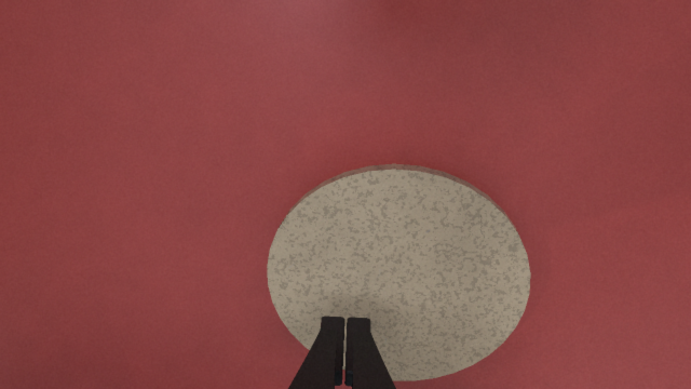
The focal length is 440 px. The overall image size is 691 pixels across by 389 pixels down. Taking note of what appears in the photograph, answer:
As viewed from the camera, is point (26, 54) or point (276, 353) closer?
point (26, 54)

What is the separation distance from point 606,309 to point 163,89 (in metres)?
0.15

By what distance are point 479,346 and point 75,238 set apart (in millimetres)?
147

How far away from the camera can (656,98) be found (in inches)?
4.49

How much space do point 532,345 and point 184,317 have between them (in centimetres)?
12.7

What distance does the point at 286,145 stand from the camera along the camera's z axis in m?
0.13

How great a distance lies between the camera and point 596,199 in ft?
0.42

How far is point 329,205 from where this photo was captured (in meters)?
0.13

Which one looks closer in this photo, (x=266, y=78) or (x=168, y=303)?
(x=266, y=78)

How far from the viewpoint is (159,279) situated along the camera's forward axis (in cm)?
16.1

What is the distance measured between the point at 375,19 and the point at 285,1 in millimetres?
23

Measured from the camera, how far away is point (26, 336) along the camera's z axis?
183mm

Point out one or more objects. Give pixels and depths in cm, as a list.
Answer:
- coaster (402, 267): 14.1 cm

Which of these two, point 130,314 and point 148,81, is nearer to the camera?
point 148,81

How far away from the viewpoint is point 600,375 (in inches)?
6.19

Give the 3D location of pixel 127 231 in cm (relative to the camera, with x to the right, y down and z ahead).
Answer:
(-7.5, 1.3, 15.2)

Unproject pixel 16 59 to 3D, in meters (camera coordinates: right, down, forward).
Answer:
(-0.096, -0.039, 0.129)

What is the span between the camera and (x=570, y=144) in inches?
4.79
